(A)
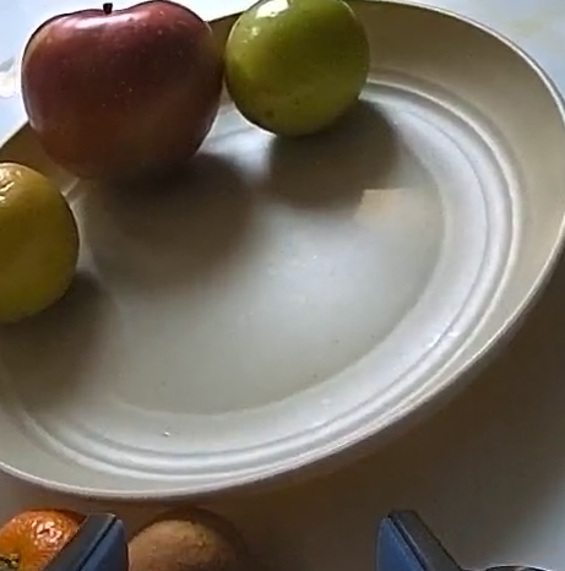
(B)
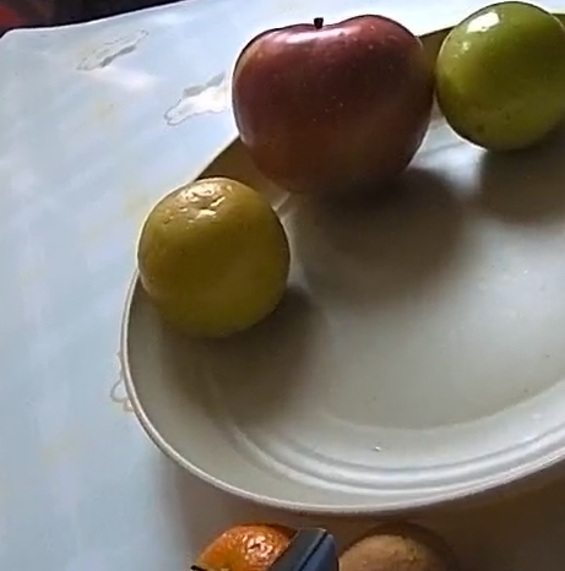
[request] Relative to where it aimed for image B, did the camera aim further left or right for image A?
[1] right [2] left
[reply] 1
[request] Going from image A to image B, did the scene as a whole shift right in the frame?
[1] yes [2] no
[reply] 1
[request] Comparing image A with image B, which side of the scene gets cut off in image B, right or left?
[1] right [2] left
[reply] 1
